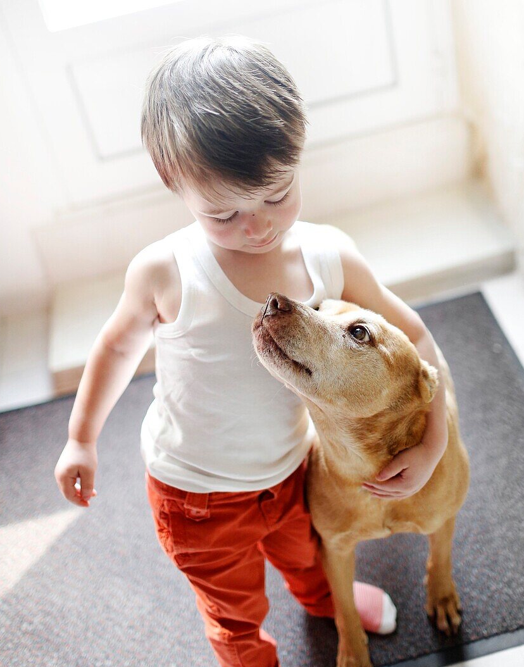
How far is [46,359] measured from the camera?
1.78 m

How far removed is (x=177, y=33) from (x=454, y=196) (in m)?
0.83

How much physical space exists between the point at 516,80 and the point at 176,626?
1244 millimetres

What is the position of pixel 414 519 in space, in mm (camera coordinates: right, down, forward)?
(217, 265, 1005)

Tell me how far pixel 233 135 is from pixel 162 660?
33.9 inches

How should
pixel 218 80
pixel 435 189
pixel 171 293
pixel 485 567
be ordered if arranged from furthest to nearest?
pixel 435 189 > pixel 485 567 > pixel 171 293 > pixel 218 80

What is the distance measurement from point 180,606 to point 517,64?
4.02 ft

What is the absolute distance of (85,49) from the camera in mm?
1627

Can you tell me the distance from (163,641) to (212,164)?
0.82 metres

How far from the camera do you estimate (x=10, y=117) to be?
1.70 m

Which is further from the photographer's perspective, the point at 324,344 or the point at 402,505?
the point at 402,505

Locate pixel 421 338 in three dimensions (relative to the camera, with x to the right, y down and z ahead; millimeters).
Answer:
(232, 8, 1035)

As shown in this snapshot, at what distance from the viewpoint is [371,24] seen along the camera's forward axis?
1.68m

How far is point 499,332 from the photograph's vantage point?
1.58 meters

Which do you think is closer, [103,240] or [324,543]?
[324,543]

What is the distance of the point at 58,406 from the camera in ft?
5.43

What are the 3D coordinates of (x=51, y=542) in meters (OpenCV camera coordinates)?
(-0.41, 0.41, 1.38)

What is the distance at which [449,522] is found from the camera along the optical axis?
1.06m

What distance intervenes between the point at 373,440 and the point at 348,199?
113 cm

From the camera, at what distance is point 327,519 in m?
1.02

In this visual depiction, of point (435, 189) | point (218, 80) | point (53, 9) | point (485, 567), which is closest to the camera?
point (218, 80)

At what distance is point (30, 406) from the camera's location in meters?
1.66

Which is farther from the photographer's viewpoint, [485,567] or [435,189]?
[435,189]
